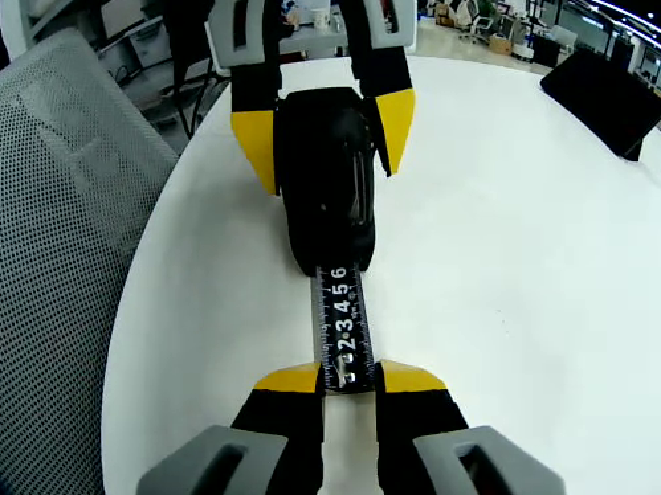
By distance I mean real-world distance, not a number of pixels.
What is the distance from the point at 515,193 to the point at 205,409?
0.255m

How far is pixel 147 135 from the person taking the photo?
23.0 cm

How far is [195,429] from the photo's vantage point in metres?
0.109

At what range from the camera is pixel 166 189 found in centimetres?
22.5

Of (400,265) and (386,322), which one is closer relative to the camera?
(386,322)

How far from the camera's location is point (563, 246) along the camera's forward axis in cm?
15.3

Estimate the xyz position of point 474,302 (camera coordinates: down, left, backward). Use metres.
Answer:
(0.031, -0.080, -0.140)

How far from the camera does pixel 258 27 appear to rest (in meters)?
0.093

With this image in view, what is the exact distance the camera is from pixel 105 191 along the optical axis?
7.21 inches

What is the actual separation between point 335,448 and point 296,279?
0.093 meters

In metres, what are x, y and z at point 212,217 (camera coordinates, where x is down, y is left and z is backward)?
(-0.021, 0.088, -0.196)

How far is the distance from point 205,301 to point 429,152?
0.208 metres

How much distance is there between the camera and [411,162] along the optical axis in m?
0.216

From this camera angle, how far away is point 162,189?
0.246 metres

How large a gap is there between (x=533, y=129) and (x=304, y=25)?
1.020 m

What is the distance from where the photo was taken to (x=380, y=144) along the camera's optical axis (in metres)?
0.133

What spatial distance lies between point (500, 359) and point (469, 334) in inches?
0.89

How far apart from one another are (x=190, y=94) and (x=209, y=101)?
0.123 metres

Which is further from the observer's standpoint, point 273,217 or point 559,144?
point 559,144

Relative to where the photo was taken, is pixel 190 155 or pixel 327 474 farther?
pixel 190 155

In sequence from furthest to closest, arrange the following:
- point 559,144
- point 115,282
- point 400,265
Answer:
point 559,144 → point 115,282 → point 400,265

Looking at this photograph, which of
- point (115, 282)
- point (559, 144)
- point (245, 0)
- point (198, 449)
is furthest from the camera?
point (559, 144)

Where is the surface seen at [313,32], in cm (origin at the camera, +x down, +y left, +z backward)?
(-75.4, 7.0, -77.9)
